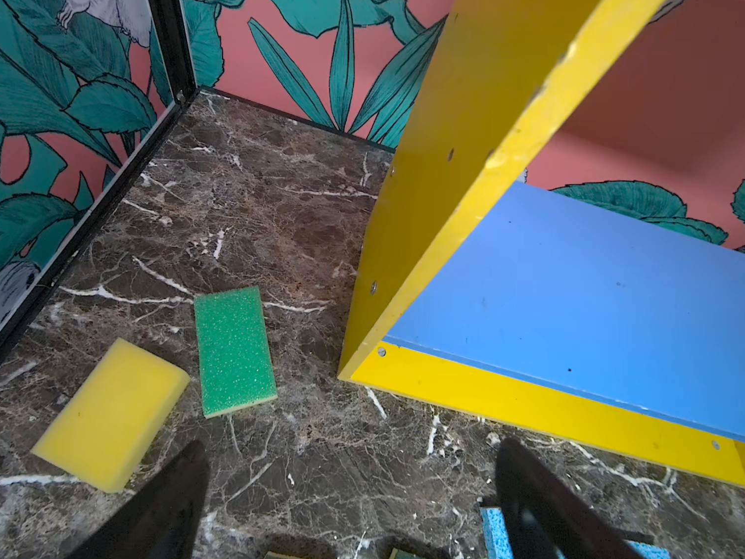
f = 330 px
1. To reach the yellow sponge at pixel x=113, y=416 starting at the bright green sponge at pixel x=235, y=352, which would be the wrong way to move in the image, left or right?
Right.
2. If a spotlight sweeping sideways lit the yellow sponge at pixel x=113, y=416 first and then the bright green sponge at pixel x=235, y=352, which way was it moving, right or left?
Right.
